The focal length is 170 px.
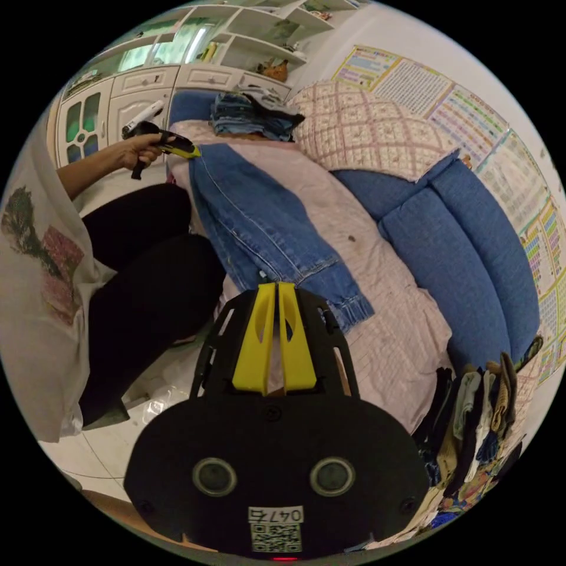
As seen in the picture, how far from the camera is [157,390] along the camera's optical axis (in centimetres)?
76.5

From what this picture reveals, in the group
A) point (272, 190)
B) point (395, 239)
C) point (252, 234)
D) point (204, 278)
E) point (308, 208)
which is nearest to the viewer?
point (204, 278)

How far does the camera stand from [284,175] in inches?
33.40

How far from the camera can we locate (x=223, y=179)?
0.588 meters

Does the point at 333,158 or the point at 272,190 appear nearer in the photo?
the point at 272,190

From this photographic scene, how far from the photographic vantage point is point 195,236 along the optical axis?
1.423 feet

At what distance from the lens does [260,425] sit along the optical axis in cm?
4.2

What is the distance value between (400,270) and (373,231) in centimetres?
30.8

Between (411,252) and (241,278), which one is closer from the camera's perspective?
(241,278)

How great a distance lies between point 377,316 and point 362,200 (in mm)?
886

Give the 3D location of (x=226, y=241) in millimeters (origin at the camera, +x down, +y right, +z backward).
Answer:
(-134, -172, -451)

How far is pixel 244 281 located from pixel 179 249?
20.7 centimetres

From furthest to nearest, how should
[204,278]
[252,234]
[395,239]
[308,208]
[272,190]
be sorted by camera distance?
[395,239]
[308,208]
[272,190]
[252,234]
[204,278]

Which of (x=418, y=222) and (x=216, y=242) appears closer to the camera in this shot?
(x=216, y=242)

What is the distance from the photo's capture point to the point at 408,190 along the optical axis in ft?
2.665

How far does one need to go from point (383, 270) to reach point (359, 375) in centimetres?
57.0

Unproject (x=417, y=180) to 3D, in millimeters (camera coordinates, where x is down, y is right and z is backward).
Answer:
(-706, 869, -744)

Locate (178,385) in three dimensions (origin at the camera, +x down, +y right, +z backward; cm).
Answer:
(63.6, -70.2, -84.0)

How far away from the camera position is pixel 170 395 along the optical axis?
0.785 metres

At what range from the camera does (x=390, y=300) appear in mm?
688

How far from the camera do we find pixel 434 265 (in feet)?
2.445

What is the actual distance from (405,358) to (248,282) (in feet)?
2.327

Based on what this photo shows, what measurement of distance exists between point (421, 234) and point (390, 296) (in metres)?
0.492
